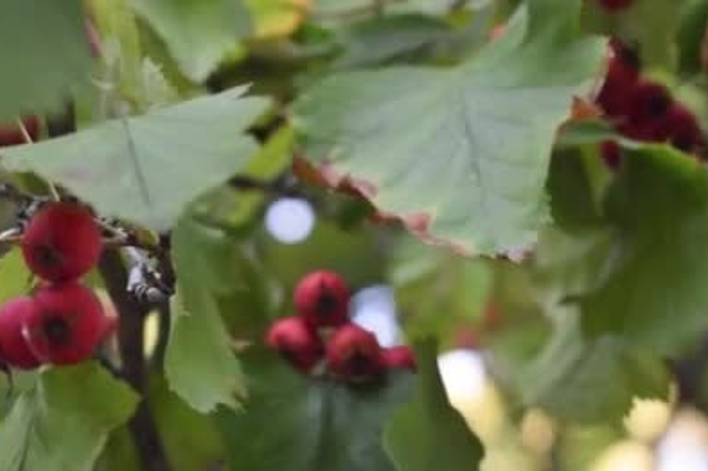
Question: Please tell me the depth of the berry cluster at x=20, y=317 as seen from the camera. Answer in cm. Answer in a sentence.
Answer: It's 40.3 centimetres away.

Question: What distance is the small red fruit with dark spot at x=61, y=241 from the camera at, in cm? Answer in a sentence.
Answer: It's roughly 38.8 centimetres from the lens.

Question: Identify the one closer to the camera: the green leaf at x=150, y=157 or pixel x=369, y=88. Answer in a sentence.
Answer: The green leaf at x=150, y=157 is closest.

